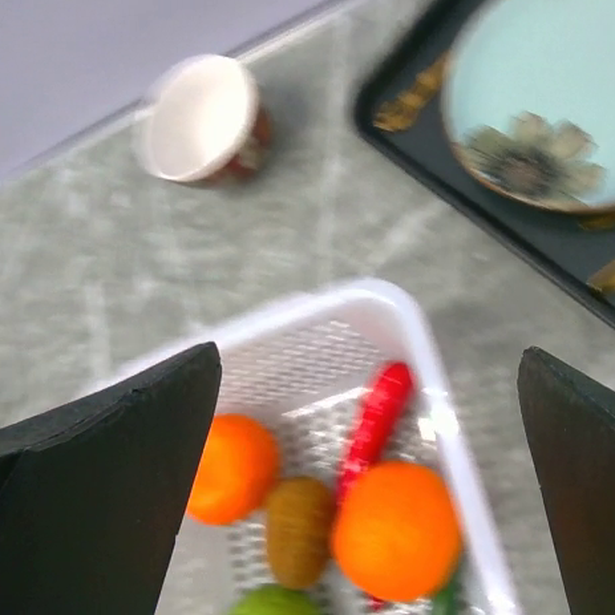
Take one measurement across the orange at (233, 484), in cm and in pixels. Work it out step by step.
Actual size ≈ 7.0 cm
Edge pixels: (222, 524), (253, 419)
Size in the image = √((253 − 222)² + (524 − 419)²) = 109 px
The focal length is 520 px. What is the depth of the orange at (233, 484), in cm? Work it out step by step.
Distance = focal length × actual size ÷ size in the image = 520 × 7.0 ÷ 109 = 33.4 cm
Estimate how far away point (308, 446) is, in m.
0.389
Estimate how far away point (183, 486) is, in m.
0.127
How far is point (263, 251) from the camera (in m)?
0.453
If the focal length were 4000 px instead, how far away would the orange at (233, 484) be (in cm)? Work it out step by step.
Distance = focal length × actual size ÷ size in the image = 4000 × 7.0 ÷ 109 = 256.9 cm
